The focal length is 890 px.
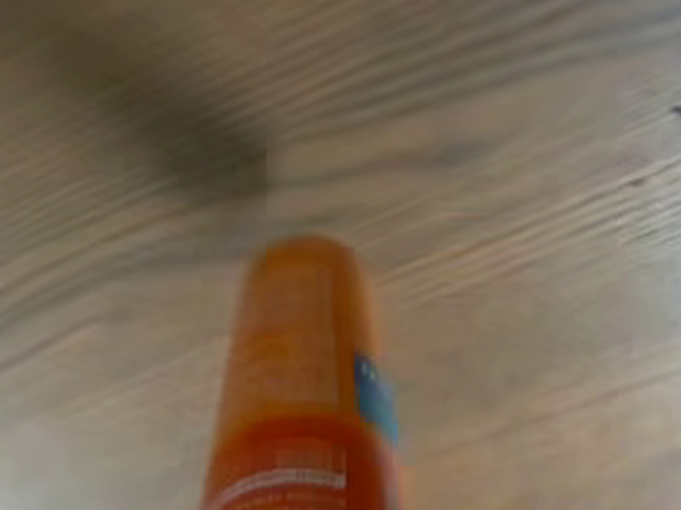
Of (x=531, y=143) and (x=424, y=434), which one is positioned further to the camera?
(x=424, y=434)

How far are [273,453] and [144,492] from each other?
172 millimetres

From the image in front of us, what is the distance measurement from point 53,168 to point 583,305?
13.3 centimetres

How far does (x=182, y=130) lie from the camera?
0.21 m

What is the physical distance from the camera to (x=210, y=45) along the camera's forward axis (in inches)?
7.81

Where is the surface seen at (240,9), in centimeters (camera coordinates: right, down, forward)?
(-2.2, -5.3, 19.5)

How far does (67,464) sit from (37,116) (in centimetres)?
10.6

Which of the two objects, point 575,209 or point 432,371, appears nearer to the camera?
point 575,209

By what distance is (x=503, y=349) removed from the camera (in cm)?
23.0

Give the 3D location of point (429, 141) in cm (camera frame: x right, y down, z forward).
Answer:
(2.0, -2.6, 20.7)

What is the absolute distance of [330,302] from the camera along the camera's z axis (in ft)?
0.45

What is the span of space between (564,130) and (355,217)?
5.1cm

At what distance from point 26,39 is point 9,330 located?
7.9 cm

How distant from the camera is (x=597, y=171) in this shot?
8.21 inches

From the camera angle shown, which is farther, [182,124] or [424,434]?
[424,434]

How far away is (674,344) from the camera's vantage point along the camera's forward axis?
0.23 meters

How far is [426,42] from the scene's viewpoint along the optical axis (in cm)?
19.7

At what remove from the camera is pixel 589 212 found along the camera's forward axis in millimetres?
213

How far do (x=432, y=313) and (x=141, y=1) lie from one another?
0.334 ft

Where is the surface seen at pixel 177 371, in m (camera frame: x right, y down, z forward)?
(-0.044, 0.032, 0.237)

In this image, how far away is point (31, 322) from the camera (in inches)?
9.12
